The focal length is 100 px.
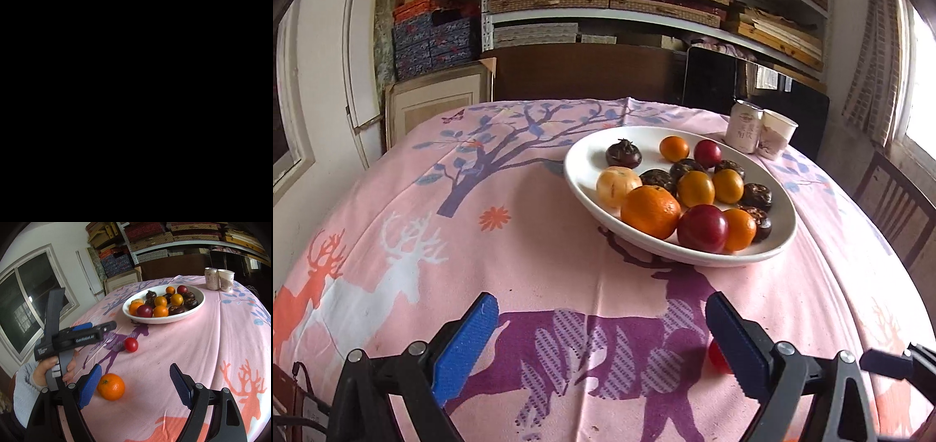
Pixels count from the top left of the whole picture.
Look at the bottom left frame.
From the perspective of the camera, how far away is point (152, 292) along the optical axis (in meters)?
0.352

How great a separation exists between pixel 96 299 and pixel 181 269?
126.3 cm

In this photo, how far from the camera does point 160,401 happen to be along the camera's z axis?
0.399 ft

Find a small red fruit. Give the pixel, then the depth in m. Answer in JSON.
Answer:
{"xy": [131, 345], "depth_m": 0.202}

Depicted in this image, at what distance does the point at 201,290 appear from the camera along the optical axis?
1.071 ft

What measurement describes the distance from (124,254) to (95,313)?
1.208m

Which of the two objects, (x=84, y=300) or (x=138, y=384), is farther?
(x=84, y=300)

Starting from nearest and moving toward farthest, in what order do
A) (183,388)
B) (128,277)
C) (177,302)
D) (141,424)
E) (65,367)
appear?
(183,388) → (141,424) → (65,367) → (177,302) → (128,277)

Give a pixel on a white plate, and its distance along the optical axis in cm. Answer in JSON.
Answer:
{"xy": [194, 310], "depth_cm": 19.4}

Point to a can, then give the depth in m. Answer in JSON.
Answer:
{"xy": [211, 278], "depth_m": 0.276}

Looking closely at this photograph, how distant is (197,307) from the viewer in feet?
0.640

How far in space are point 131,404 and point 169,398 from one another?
0.054 metres

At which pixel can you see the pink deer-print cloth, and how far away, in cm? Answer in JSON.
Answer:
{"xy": [211, 340], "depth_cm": 16.0}

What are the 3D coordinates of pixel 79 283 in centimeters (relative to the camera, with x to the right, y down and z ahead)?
(-80.3, -76.2, 117.0)

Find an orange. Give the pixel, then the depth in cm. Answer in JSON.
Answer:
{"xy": [111, 387], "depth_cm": 13.0}

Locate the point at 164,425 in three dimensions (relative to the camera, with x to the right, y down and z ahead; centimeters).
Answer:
(3.5, 11.1, 9.3)

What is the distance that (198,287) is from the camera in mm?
352

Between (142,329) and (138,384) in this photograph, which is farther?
(142,329)

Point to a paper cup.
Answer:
(226,280)

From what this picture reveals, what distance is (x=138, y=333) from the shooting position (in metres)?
0.252

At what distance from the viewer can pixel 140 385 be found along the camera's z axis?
152 millimetres

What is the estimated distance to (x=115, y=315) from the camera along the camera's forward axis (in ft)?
1.223

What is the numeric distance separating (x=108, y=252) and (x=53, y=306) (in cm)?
167.7
